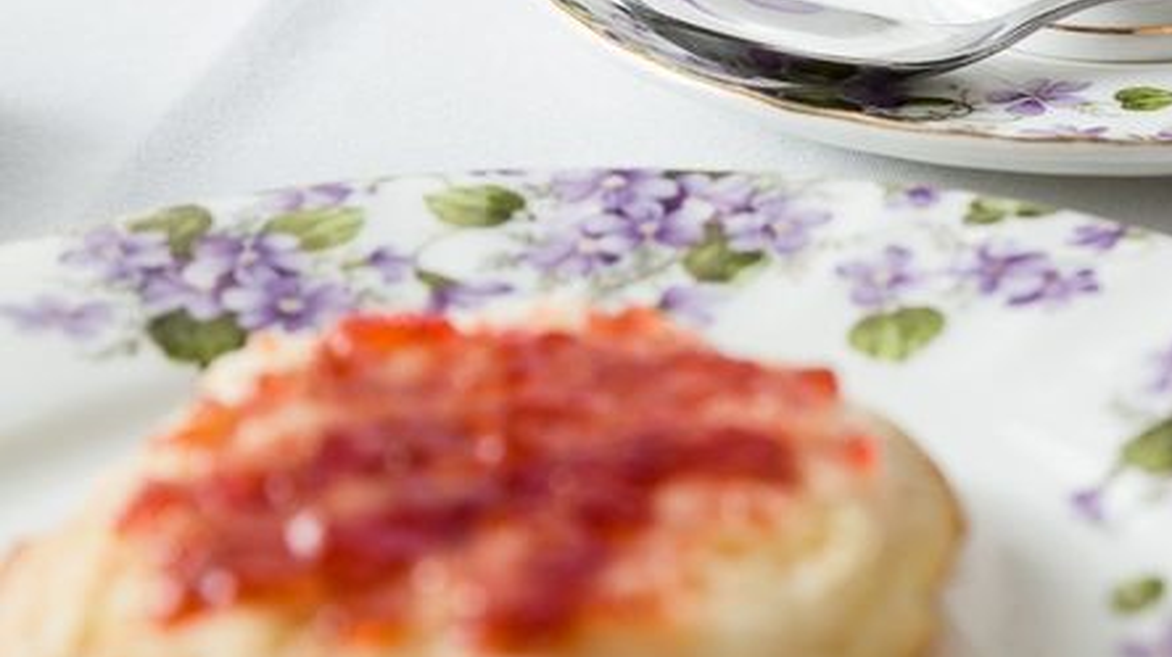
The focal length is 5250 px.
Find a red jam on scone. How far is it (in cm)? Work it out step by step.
Pixel: (481, 473)
Endpoints: (120, 521), (861, 428)
Apparent span = √((861 - 120)² + (521 - 428)²) = 747 px
Real span ≈ 6.5 cm
Distance from the camera = focal length · real span / apparent span = 5250 · 6.5 / 747 = 45.7 cm
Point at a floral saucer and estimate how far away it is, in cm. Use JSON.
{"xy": [1157, 104], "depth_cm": 57.0}
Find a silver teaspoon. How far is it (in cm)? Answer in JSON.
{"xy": [967, 40], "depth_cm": 57.4}
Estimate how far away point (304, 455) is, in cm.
46.1
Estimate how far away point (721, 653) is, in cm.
44.5
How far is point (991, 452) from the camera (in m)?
0.498
